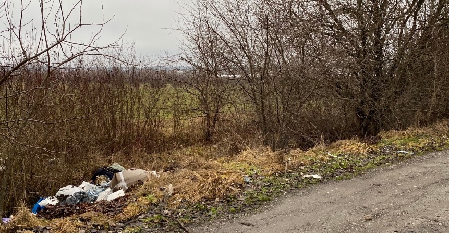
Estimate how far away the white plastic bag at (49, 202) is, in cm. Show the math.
Endpoints: (38, 204), (58, 200)
Actual size ~ 36.1 cm
Size in the image = sqrt((58 - 38)**2 + (204 - 200)**2) = 20 px
Focal length ~ 320 px
Distance = focal length * actual size / size in the image = 320 * 36.1 / 20 = 577.6 cm
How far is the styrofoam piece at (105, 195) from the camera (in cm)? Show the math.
Endpoints: (110, 188), (99, 201)
Actual size ~ 31.8 cm
Size in the image = sqrt((110 - 99)**2 + (201 - 188)**2) = 17 px
Distance = focal length * actual size / size in the image = 320 * 31.8 / 17 = 598.6 cm
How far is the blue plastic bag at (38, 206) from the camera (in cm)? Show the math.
Endpoints: (45, 197), (32, 212)
Actual size ~ 33.8 cm
Size in the image = sqrt((45 - 32)**2 + (212 - 197)**2) = 20 px
Distance = focal length * actual size / size in the image = 320 * 33.8 / 20 = 540.8 cm
